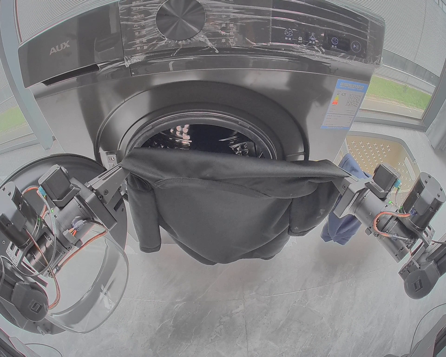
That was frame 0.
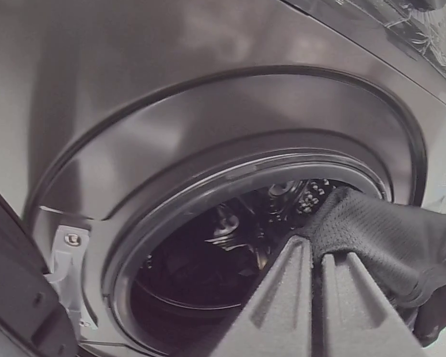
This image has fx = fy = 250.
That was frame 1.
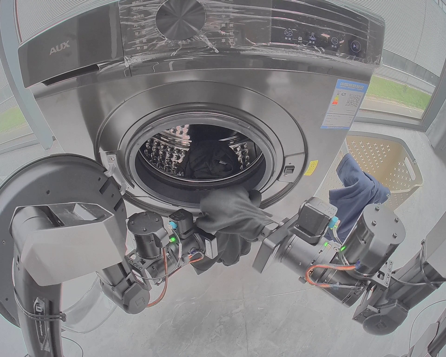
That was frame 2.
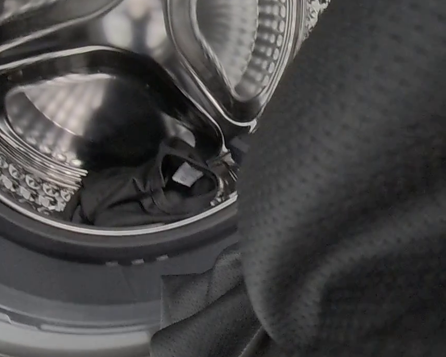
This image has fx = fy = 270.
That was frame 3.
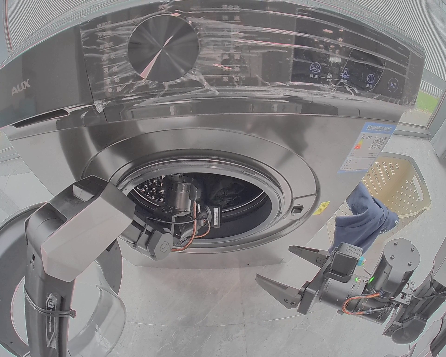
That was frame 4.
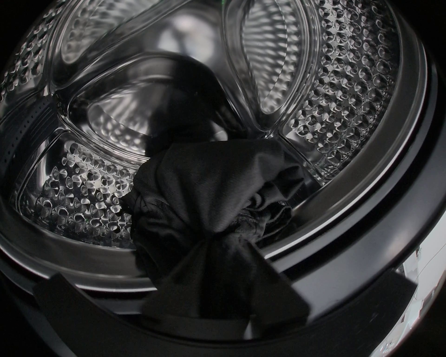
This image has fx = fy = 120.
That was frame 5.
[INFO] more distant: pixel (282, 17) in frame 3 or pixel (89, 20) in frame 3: pixel (282, 17) in frame 3
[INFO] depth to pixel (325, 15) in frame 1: 11.8 cm
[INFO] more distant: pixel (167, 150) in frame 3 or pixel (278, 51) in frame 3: pixel (278, 51) in frame 3
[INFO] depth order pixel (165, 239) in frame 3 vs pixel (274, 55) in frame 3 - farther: pixel (274, 55) in frame 3
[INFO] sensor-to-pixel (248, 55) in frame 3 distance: 42.0 cm
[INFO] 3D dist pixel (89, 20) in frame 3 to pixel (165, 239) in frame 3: 27.6 cm
